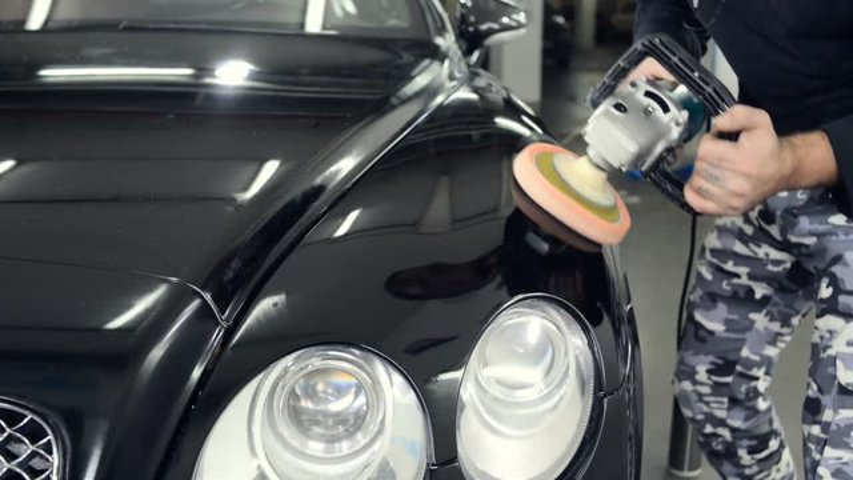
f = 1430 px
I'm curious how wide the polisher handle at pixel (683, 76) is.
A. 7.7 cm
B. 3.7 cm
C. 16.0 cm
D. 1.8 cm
C.
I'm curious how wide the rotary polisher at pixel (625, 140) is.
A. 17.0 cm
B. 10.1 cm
A.
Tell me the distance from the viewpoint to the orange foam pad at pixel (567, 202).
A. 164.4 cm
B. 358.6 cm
A.
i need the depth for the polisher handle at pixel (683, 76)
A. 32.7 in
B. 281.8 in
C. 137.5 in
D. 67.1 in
D.
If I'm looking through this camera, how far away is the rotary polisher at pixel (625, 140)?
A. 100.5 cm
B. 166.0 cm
B.
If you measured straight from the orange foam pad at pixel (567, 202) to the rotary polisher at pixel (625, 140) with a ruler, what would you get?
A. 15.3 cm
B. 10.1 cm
B.
